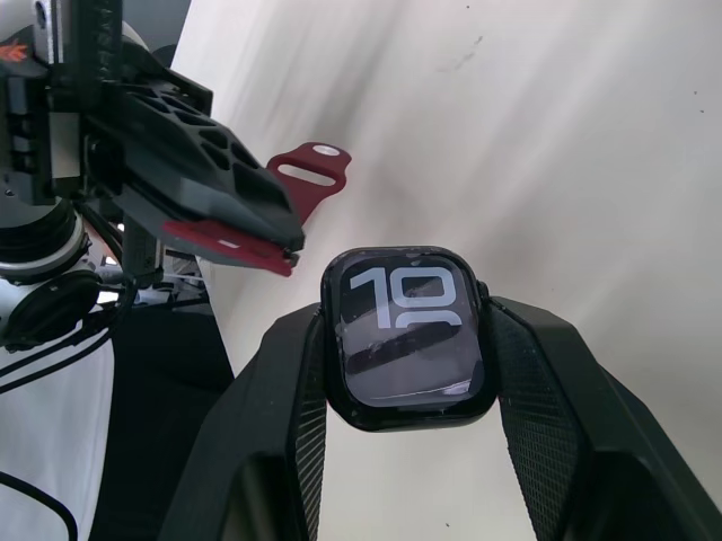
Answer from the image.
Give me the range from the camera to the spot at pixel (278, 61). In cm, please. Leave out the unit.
31.0

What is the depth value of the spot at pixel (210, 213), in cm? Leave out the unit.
10.3

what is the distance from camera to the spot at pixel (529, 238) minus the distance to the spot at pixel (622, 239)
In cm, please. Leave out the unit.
2.1

